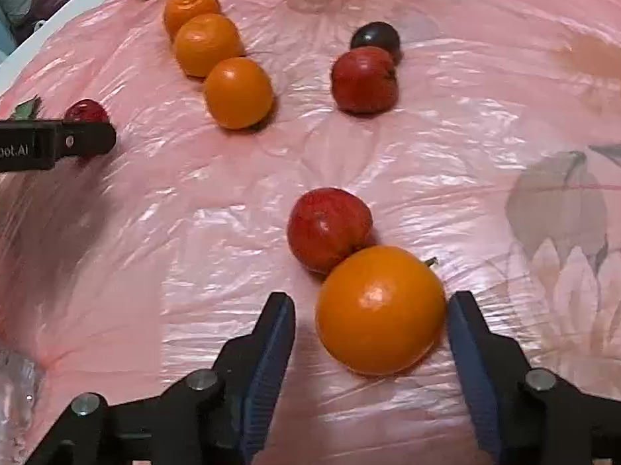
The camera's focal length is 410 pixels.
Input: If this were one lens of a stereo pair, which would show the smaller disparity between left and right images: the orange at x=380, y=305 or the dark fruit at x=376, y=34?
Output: the dark fruit
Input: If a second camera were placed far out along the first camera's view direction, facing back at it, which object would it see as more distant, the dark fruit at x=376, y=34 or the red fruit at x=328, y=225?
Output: the red fruit
